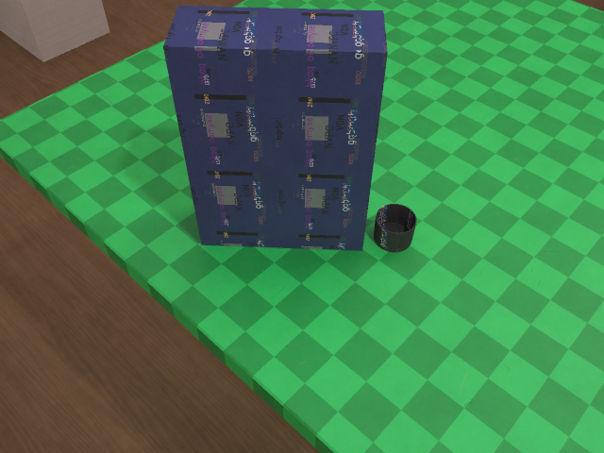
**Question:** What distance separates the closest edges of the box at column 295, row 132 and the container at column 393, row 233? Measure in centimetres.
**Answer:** 1.2

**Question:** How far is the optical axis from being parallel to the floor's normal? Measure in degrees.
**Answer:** 42

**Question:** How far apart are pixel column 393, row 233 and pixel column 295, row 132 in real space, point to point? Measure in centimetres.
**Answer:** 16.3

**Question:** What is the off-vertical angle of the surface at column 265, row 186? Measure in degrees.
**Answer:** 0

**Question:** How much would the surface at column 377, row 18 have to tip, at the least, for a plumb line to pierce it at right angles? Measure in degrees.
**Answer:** 0

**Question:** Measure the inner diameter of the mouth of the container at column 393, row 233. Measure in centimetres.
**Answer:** 4.1

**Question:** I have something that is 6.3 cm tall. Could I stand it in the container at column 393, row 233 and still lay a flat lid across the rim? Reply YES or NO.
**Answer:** NO

